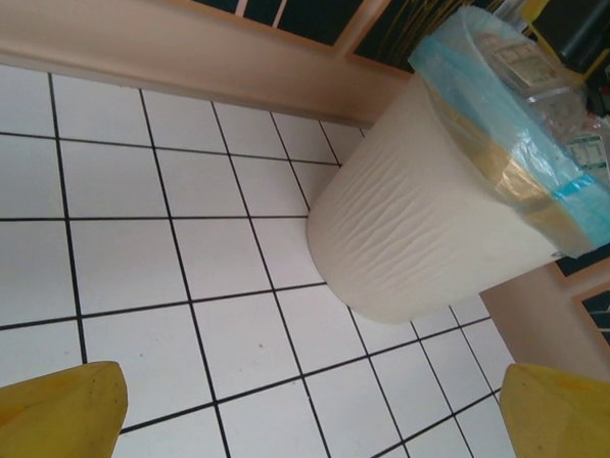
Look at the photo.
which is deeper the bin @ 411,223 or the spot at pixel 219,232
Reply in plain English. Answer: The spot at pixel 219,232 is deeper.
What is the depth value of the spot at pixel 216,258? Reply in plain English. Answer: Estimated at 44.9 cm.
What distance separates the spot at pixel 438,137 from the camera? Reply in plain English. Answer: That's 33.7 cm.
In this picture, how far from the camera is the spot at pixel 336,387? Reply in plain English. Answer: Close to 44.1 cm.
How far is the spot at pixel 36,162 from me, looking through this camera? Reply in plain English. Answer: I'd estimate 40.0 cm.
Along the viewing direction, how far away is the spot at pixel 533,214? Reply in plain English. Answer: 31.9 cm, roughly.
